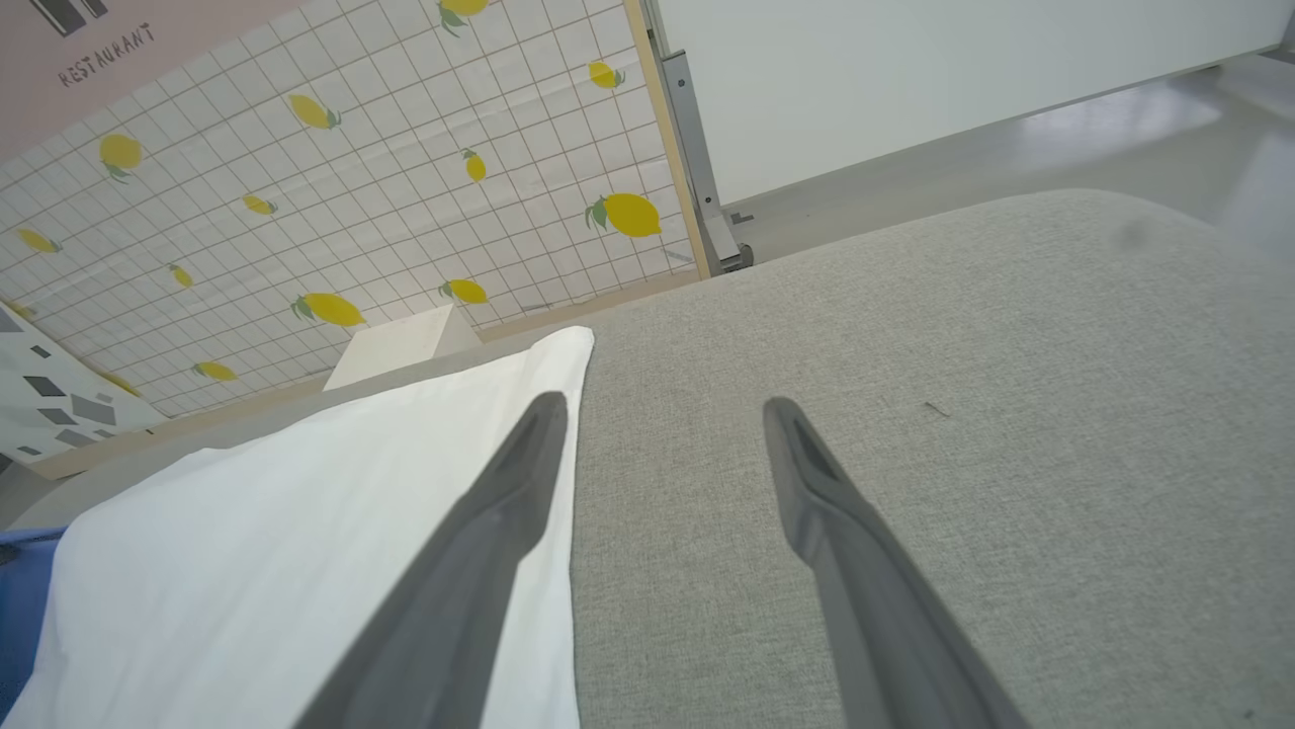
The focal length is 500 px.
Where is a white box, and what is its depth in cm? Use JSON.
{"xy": [400, 345], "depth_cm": 84.7}
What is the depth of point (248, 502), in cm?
33.0
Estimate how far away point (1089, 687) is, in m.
0.149
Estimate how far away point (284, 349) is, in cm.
95.0
